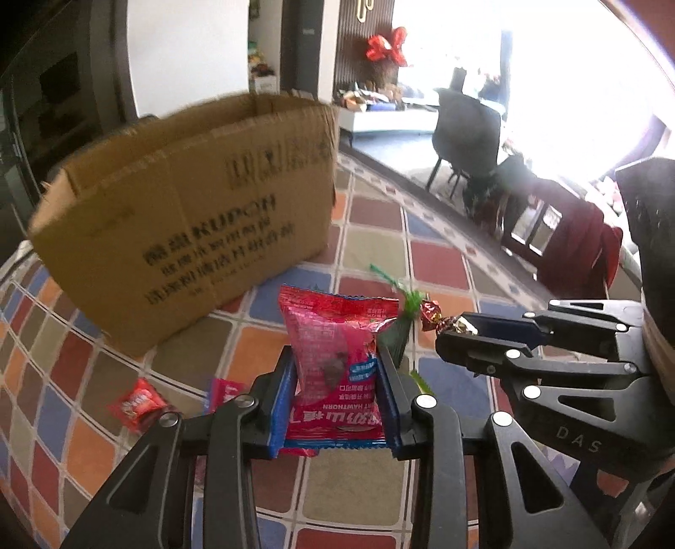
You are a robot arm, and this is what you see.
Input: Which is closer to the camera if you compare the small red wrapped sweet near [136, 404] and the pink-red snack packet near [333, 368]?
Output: the pink-red snack packet
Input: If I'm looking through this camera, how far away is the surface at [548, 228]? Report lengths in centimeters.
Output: 96.5 centimeters
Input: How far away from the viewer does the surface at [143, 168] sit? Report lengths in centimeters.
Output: 9.8 centimeters
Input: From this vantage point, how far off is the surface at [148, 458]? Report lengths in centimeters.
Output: 4.9 centimeters
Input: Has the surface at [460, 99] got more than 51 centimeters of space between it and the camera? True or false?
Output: true
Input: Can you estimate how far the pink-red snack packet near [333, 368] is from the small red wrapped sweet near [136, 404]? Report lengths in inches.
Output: 6.2 inches
